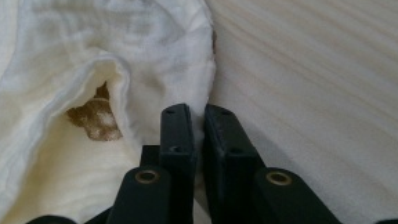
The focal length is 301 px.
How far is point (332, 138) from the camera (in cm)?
10.8
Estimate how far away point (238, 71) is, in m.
0.126
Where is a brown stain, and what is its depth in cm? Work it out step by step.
Location: (96, 115)
Edge pixels: (72, 123), (111, 112)
Span in the image = √((111 - 72)² + (123 - 112)²) = 41 px
Real span ≈ 1.5 cm
Distance from the camera = focal length · real span / span in the image = 301 · 1.5 / 41 = 11.0 cm
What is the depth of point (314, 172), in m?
0.104
